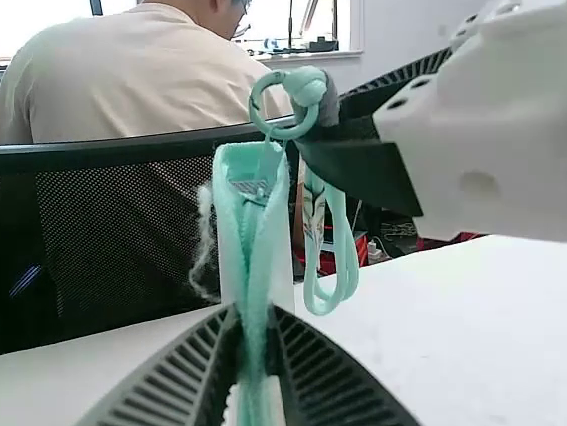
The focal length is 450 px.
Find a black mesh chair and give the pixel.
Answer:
(103, 224)

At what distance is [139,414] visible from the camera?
0.09 m

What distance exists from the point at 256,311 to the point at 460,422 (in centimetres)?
22.3

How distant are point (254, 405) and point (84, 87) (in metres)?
0.53

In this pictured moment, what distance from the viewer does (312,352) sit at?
0.11 metres

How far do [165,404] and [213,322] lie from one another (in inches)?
1.23

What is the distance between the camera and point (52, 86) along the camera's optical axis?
54.9 cm

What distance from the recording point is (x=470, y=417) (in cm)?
29.3

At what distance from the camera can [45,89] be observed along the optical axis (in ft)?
1.80

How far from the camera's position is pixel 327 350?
10.9 centimetres

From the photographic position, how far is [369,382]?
0.10 meters

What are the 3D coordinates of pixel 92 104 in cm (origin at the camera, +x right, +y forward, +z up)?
(-23.7, 55.6, 13.4)

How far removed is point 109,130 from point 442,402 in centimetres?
47.1

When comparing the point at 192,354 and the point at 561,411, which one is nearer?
the point at 192,354

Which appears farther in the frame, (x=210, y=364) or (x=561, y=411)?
(x=561, y=411)

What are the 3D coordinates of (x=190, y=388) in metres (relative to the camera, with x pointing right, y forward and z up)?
(-0.020, 0.095, -0.037)

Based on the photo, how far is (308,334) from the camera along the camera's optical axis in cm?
11.5
